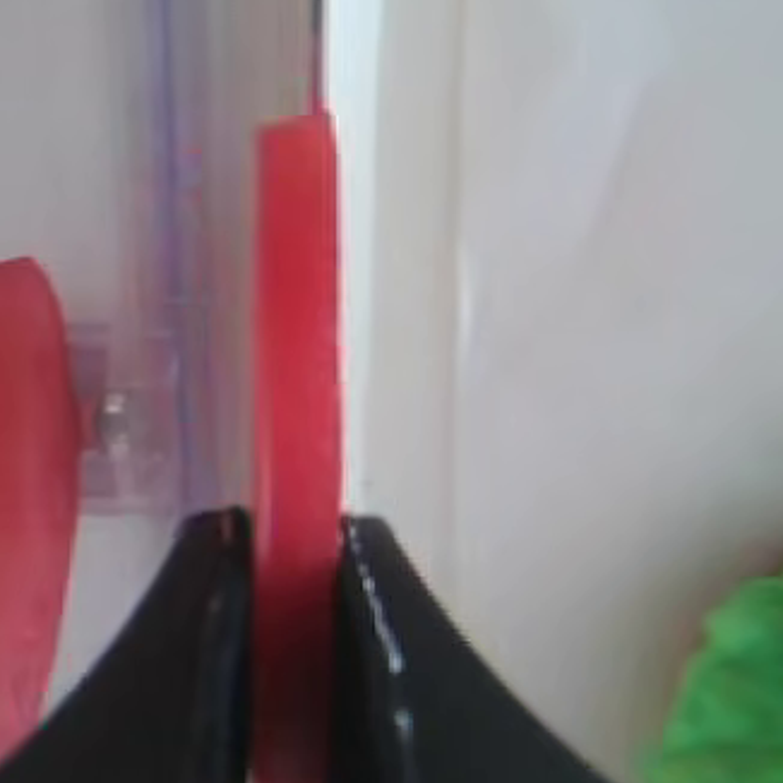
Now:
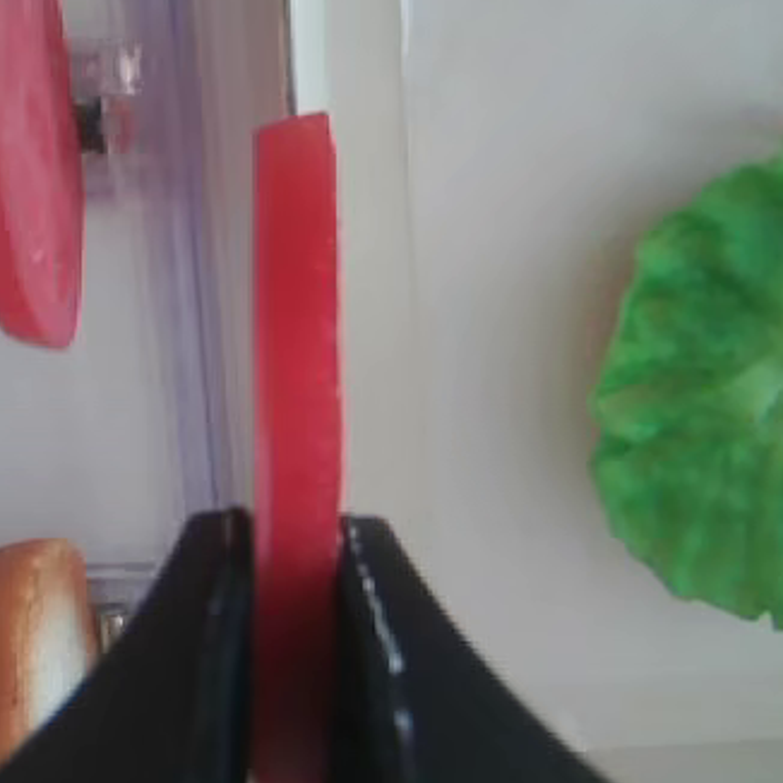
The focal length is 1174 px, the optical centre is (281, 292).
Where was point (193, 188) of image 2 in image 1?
[204, 491]
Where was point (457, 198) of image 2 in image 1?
[506, 514]
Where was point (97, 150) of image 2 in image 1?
[98, 450]
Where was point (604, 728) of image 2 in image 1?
out of view
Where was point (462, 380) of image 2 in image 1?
hidden
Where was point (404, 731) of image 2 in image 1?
on the gripper
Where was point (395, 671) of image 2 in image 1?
on the gripper
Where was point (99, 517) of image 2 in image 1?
out of view
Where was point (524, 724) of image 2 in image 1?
on the gripper
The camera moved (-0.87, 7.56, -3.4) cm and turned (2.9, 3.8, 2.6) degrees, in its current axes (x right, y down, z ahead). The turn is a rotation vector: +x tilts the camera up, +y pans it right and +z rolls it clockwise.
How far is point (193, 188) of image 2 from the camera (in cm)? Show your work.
In image 1: (204, 491)
Lens distortion: small
Corrected for the turn = (204, 491) rotated by (-2.9, -3.8, -2.6) degrees = (135, 559)
Disparity in y = 559 − 188 = 371 px
Pixels from centre = 559 − 292 = 267 px
Depth = (focal length × move down − pixels from centre × move ahead) / disparity = (1174 × 7.56 − 267 × (-3.4)) / 371 = (8875.44 − (-907.8)) / 371 = 9783.24 / 371 = 26.4 cm
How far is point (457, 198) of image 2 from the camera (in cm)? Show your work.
In image 1: (506, 514)
Lens distortion: small
Corrected for the turn = (506, 514) rotated by (-2.9, -3.8, -2.6) degrees = (439, 565)
Disparity in y = 565 − 198 = 367 px
Pixels from centre = 565 − 292 = 273 px
Depth = (focal length × move down − pixels from centre × move ahead) / disparity = (1174 × 7.56 − 273 × (-3.4)) / 367 = (8875.44 − (-928.2)) / 367 = 9803.64 / 367 = 26.7 cm
